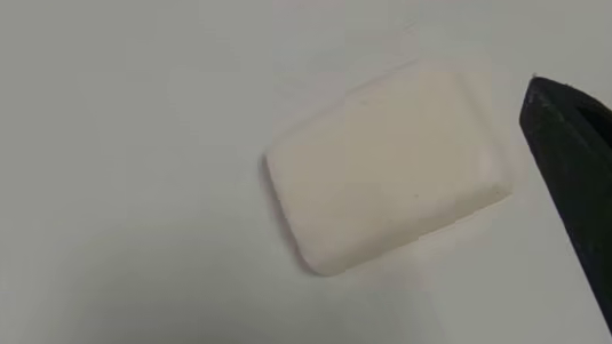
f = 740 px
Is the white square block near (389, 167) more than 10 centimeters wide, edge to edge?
nope
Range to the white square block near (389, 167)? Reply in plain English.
From the lens, the white square block near (389, 167) is about 281 millimeters away.
